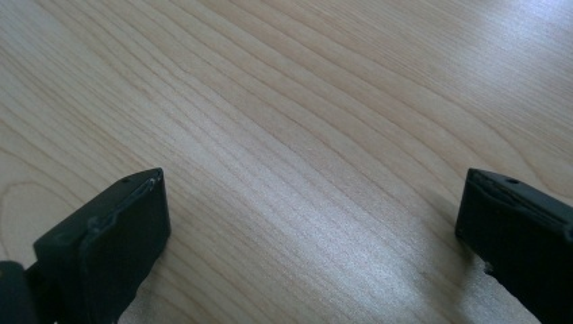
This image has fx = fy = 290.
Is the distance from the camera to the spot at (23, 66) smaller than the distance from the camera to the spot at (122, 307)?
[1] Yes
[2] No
[2]
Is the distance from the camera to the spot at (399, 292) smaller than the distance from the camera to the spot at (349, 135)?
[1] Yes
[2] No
[1]
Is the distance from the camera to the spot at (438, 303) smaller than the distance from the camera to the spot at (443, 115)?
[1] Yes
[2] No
[1]
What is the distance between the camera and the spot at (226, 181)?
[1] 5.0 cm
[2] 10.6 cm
[2]
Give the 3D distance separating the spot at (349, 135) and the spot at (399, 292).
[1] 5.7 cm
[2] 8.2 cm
[1]
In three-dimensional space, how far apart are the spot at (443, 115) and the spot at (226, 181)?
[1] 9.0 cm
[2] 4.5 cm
[1]
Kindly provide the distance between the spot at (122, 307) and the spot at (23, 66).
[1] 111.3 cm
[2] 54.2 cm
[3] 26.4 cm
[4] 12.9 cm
[4]
